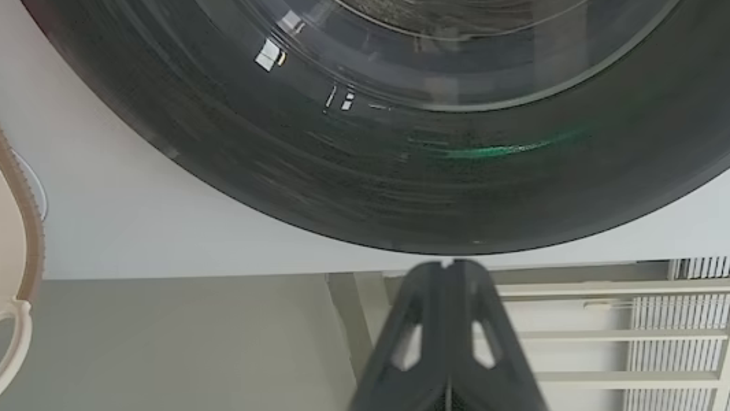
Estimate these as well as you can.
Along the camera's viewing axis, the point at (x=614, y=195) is 0.395 metres out.
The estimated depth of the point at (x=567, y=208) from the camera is 0.407 metres.
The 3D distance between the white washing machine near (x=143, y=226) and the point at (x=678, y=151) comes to 0.388 metres.
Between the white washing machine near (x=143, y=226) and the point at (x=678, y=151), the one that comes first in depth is the point at (x=678, y=151).
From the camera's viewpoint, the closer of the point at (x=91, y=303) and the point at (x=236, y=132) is the point at (x=236, y=132).
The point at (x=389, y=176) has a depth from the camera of 0.425 metres.
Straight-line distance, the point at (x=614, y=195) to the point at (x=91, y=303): 0.628 metres.
